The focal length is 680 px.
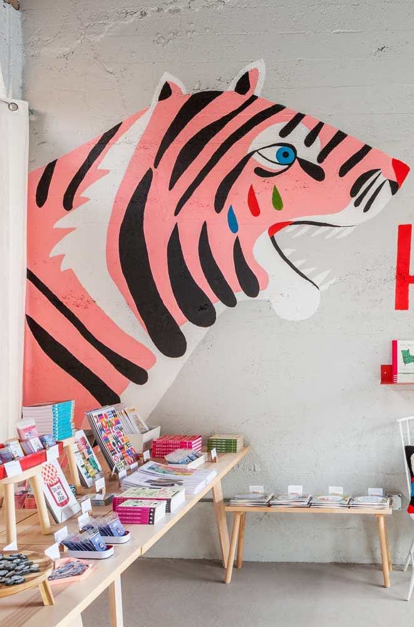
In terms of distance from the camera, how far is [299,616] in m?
3.51

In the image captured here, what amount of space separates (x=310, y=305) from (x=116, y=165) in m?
1.57

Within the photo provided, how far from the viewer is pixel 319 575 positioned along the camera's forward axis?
4070 millimetres

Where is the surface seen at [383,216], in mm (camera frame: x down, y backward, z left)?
(-609, -4301, -1112)

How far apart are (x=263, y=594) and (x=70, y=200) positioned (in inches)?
107

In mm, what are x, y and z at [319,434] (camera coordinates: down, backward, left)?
(768, -4328, -710)

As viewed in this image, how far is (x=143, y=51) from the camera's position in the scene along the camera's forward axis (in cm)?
449

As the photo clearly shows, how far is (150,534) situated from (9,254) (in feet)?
7.64

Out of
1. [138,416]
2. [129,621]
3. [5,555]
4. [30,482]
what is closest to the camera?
[5,555]

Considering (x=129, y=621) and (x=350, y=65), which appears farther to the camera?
(x=350, y=65)

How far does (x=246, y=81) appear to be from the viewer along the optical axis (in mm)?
4406

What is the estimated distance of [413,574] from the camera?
3688 millimetres

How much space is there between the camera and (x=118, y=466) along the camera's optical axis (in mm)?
3453

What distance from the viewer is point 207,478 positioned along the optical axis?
3.34m

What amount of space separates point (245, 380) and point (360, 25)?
2.36 metres

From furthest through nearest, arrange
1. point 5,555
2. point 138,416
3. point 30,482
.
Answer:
point 138,416 → point 30,482 → point 5,555

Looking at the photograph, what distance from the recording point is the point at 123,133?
4512 millimetres

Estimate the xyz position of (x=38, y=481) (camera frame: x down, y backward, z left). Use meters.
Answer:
(0.63, -2.57, 0.63)

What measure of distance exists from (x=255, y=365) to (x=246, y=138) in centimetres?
147

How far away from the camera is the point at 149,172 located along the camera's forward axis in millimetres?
4500

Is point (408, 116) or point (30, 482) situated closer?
point (30, 482)

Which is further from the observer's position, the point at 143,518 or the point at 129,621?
the point at 129,621

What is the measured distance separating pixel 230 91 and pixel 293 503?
2604 mm
